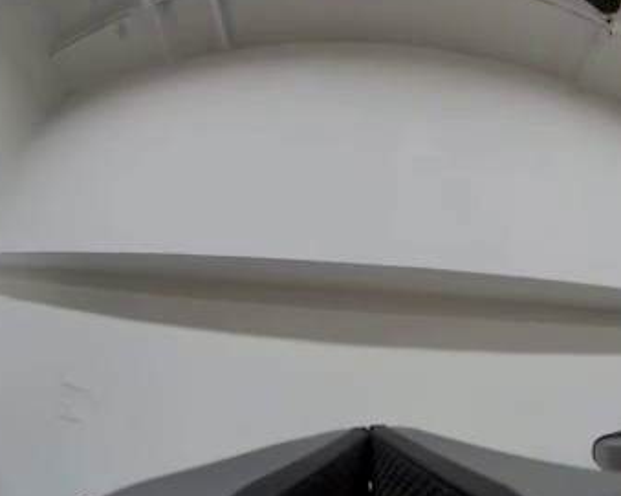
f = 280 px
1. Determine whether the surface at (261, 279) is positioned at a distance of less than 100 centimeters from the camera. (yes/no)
yes
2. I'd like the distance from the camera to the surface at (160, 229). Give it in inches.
31.0 inches
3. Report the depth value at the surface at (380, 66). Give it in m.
1.280 meters
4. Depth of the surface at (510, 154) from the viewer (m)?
0.816 meters
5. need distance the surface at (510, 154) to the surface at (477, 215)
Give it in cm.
37.9 centimeters
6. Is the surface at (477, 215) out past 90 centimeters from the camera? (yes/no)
no
